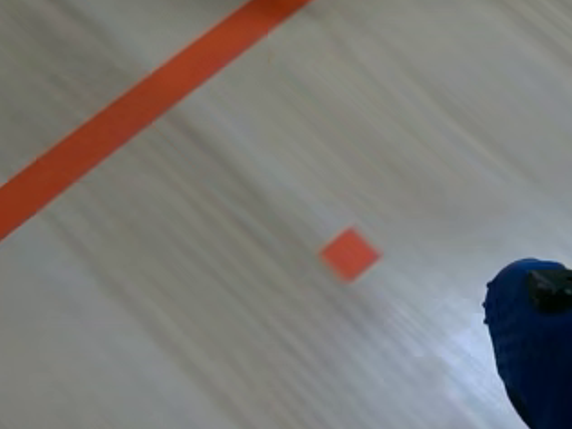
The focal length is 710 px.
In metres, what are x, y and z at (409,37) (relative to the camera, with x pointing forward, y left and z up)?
(0.365, -0.063, 0.089)

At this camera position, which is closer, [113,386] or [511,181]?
[113,386]

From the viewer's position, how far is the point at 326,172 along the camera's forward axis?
0.331m

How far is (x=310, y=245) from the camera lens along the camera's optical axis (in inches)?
12.41

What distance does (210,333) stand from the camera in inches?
11.64

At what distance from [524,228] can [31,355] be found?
224 mm

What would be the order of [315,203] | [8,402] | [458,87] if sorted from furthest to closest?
[458,87] → [315,203] → [8,402]

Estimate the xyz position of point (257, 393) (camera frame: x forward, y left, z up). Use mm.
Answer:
(287, 12, -74)

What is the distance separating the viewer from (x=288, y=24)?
362 mm

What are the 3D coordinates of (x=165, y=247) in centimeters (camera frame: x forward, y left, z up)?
(30.9, 5.3, -1.4)

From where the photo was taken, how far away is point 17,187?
0.315 m

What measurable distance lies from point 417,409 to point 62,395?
0.145 metres

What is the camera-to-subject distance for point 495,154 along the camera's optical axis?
1.121 feet

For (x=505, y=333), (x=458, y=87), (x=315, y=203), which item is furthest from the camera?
(x=458, y=87)

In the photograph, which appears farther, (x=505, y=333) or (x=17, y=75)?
(x=17, y=75)

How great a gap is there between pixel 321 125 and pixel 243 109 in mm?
38

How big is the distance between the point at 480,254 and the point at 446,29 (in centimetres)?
12.2

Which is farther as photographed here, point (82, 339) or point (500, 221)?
point (500, 221)

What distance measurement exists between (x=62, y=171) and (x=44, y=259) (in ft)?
0.141

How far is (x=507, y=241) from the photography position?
0.324 metres

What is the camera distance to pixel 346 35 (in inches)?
14.26

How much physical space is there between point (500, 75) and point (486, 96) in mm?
16

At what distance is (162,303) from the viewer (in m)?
0.299
